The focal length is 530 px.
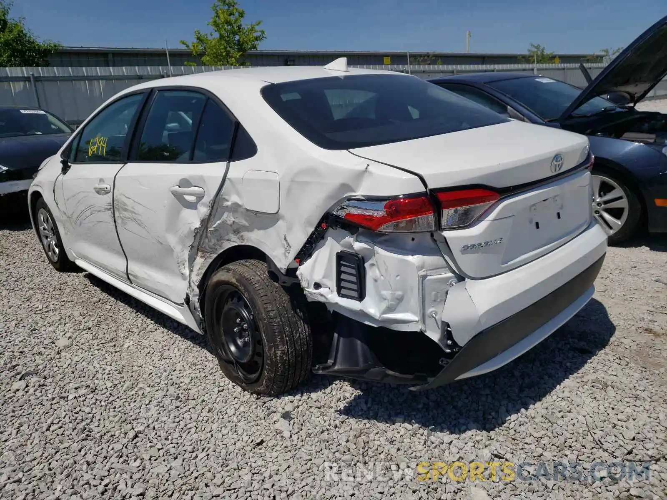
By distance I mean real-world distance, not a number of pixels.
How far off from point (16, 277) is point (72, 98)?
11.1m

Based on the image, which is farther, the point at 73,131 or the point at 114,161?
the point at 73,131

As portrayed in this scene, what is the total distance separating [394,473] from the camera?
2268 millimetres

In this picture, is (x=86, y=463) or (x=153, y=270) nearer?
(x=86, y=463)

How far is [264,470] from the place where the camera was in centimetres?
235

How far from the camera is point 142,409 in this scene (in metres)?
2.85

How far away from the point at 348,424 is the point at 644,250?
347 cm

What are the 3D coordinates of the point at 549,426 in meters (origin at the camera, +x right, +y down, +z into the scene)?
(1.02, 0.84, 2.48)

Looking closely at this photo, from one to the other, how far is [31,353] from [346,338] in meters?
2.38

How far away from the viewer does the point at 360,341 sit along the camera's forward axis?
2.43 meters

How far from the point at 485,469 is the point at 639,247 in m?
3.38

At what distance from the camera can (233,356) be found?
2.90 meters

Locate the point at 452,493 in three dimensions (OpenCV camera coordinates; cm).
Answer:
(49, 100, 215)

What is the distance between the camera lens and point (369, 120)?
8.91ft

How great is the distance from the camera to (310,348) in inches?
105

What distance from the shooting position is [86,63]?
1188 inches

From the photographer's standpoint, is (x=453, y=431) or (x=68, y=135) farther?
(x=68, y=135)

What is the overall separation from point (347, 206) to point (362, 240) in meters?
0.15

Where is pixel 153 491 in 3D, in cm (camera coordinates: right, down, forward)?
(-78, 105, 227)

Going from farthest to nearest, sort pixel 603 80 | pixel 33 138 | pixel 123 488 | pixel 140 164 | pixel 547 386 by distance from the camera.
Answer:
pixel 33 138, pixel 603 80, pixel 140 164, pixel 547 386, pixel 123 488

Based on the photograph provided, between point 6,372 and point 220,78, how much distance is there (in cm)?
227

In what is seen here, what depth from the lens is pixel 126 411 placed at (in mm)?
2850

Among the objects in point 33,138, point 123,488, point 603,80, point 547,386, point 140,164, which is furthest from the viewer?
point 33,138
